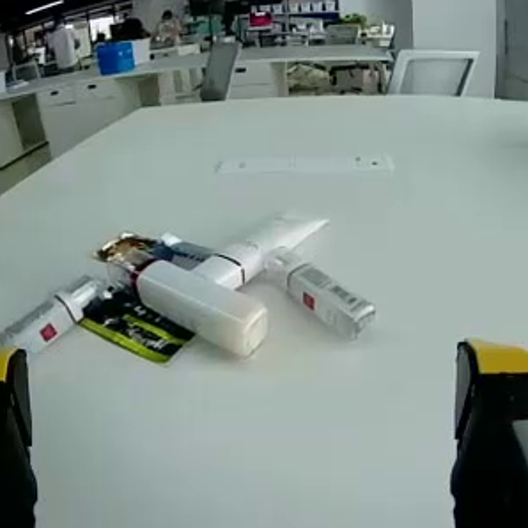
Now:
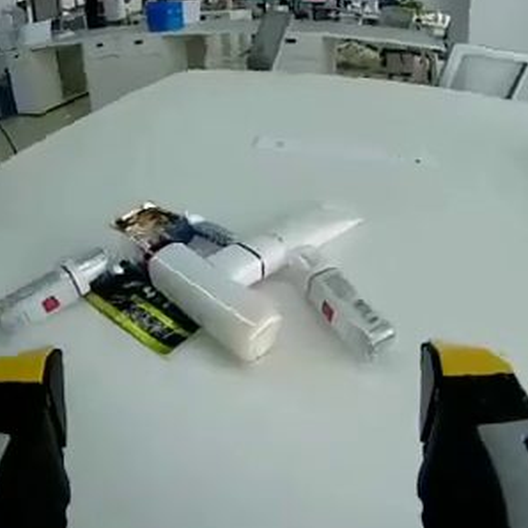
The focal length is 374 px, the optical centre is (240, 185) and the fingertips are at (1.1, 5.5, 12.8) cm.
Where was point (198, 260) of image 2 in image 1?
[182, 272]
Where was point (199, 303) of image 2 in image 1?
[189, 310]
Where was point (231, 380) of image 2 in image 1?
[227, 376]
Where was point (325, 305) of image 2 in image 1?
[305, 296]
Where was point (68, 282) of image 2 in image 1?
[62, 310]
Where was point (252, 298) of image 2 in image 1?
[238, 297]
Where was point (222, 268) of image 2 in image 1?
[206, 276]
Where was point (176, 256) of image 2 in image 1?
[161, 271]
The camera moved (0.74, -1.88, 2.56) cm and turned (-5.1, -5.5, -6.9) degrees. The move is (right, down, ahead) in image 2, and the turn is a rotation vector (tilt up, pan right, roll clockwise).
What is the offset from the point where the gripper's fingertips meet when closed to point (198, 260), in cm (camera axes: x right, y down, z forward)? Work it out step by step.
In image 1: (182, 272)
Lens distortion: small
Without the rotation = (182, 272) rotated by (5.1, 5.5, 6.9) degrees = (211, 232)
Shift in y = 232 − 260 = -28 px
Pixels from centre = 232 − 185 = 47 px
Depth = (focal length × move down − pixels from centre × move ahead) / shift = (374 × (-1.88) − 47 × 2.56) / (-28) = (-703.12 − 120.32) / (-28) = -823.44 / (-28) = 29.4 cm
Right of the camera = (x − centre x) × depth / focal length = (198 − 240) × 29.4 / 374 = -3.3 cm
Down from the camera = (y − centre y) × depth / focal length = (260 − 185) × 29.4 / 374 = 5.9 cm
From the fingertips = (right, down, depth) − fingertips = (-3.3, 5.9, 29.4) − (1.1, 5.5, 12.8) = (-4.4, 0.4, 16.6) cm
Between the fingers? no
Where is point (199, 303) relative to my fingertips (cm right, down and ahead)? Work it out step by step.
In image 1: (189, 310)
Lens distortion: small
Without the rotation = (189, 310) rotated by (5.1, 5.5, 6.9) degrees = (214, 268)
Shift in y = 268 − 303 = -35 px
Pixels from centre = 268 − 185 = 83 px
Depth = (focal length × move down − pixels from centre × move ahead) / shift = (374 × (-1.88) − 83 × 2.56) / (-35) = (-703.12 − 212.48) / (-35) = -915.6 / (-35) = 26.2 cm
Right of the camera ≈ -3.0 cm
Down from the camera ≈ 8.6 cm
From the fingertips = (right, down, depth) − fingertips = (-3.0, 8.6, 26.2) − (1.1, 5.5, 12.8) = (-4.1, 3.1, 13.4) cm
Between the fingers? no
